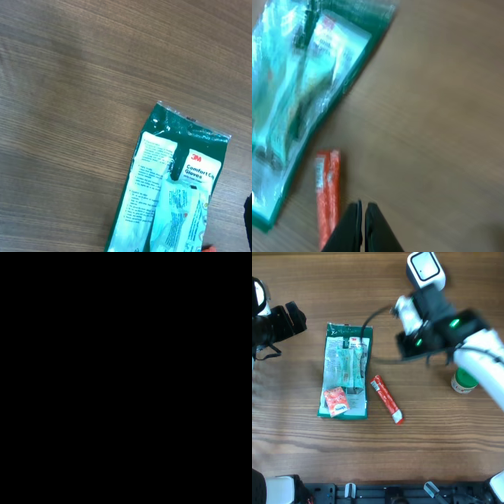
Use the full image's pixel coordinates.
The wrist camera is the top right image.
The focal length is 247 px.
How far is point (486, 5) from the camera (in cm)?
24.1
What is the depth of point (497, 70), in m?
0.238
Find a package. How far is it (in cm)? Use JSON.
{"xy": [286, 102], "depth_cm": 24.5}
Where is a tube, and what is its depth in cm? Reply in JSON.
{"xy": [324, 198], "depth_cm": 26.9}
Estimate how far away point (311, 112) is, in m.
0.266
